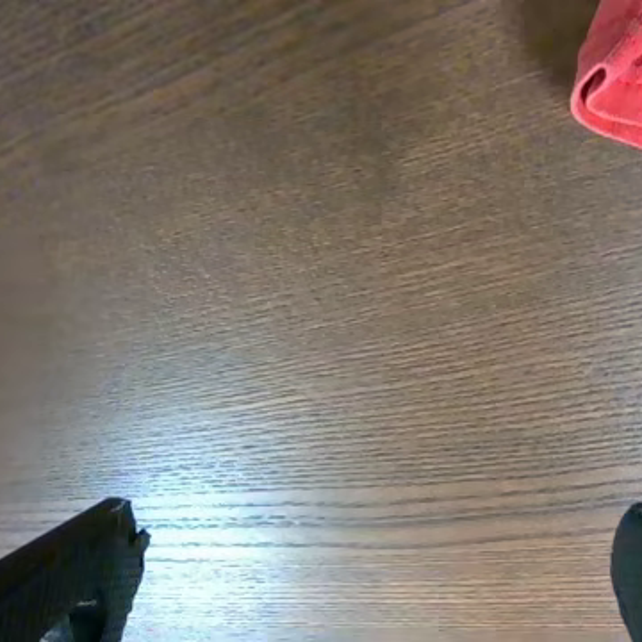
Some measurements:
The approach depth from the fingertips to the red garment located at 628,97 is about 7.9 centimeters.
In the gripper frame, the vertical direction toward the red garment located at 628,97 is up.
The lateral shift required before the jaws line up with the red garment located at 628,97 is 6.1 centimeters to the right.
